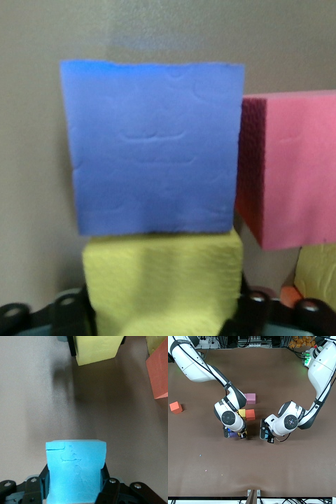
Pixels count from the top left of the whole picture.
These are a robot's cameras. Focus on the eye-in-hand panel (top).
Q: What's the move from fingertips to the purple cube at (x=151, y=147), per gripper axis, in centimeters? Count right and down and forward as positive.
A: [-0.2, -7.5, -6.4]
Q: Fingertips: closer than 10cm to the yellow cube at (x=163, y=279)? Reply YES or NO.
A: YES
